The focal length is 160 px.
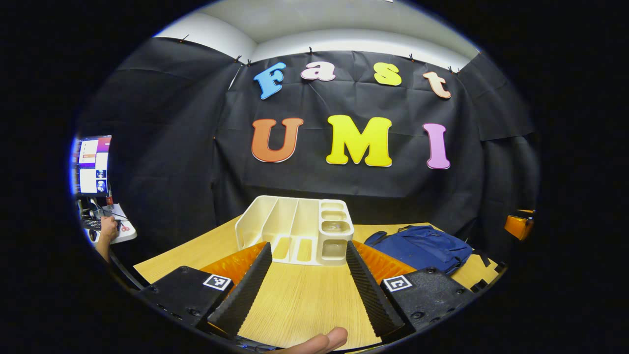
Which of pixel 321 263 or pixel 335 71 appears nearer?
pixel 321 263

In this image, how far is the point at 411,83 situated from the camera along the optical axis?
64.0 centimetres

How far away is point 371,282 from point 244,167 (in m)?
0.857

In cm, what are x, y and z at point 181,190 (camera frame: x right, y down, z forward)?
(-72.9, 6.9, 62.4)

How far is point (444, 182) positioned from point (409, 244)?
20.88 inches

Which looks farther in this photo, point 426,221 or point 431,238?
point 426,221

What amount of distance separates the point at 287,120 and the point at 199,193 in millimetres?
707

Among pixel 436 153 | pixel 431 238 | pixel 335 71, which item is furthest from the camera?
pixel 335 71

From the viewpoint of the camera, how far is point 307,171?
2.570ft

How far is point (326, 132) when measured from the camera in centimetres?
77.5

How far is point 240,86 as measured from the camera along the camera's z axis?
813mm

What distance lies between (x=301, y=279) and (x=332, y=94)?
37.08 inches

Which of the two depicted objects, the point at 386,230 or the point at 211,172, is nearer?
the point at 386,230

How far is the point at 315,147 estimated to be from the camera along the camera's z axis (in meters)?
0.782

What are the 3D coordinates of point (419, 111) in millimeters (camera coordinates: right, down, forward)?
(588, -424, 632)

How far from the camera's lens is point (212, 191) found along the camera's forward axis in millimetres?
815

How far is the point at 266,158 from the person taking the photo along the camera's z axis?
799 millimetres

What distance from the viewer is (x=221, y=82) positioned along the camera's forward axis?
736 mm

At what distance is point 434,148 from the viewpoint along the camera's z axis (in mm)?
598

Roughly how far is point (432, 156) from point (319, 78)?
807mm

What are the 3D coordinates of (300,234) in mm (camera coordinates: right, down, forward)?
(-52, 245, 571)

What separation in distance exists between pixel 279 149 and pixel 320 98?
40.3cm

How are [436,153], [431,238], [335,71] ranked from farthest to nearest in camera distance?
1. [335,71]
2. [436,153]
3. [431,238]
